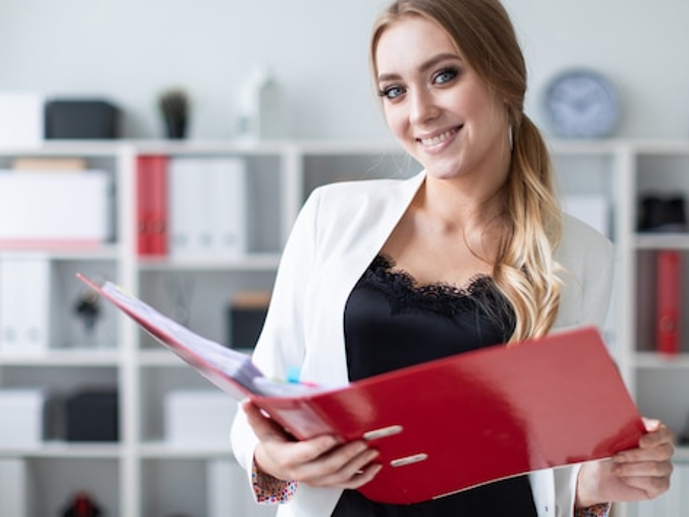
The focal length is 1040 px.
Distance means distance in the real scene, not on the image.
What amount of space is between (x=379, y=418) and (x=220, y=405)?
9.76 ft

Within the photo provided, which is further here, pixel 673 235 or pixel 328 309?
pixel 673 235

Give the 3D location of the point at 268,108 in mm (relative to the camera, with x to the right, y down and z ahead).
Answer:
(-296, -587, 4089)

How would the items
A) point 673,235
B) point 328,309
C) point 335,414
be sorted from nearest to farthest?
point 335,414, point 328,309, point 673,235

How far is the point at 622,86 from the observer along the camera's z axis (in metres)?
4.20

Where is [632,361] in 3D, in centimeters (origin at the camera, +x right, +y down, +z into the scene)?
(109, 39, 394)

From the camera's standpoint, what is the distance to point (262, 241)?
435cm

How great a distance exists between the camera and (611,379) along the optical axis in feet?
3.56

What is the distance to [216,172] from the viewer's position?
399 cm

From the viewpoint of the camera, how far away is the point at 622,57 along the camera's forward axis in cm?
421

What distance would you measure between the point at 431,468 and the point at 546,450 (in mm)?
142

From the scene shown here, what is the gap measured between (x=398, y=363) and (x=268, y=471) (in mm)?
237

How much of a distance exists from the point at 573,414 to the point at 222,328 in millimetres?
3282

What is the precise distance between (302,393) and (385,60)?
56 centimetres

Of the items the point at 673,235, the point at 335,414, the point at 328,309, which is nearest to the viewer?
the point at 335,414

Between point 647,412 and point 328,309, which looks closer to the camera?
point 328,309

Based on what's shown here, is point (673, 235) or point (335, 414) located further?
point (673, 235)

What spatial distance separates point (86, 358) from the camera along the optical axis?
13.2 ft

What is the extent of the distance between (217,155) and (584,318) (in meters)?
2.87

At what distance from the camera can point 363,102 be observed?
4.25m

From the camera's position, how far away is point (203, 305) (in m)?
4.34

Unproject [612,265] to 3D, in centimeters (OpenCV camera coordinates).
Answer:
(39, 1, 153)

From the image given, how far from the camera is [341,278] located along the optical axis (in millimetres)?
1496
